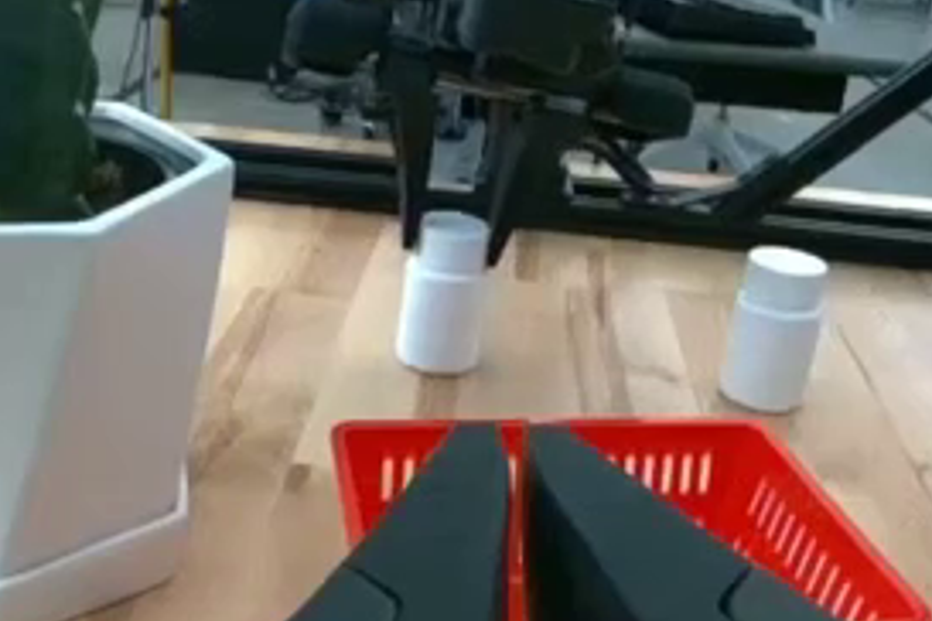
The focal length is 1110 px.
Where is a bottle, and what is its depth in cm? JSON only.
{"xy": [773, 332], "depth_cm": 52.7}
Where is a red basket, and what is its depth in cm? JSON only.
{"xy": [715, 462], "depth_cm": 40.3}
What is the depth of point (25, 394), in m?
0.318
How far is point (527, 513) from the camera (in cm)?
9.2
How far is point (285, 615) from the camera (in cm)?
38.3
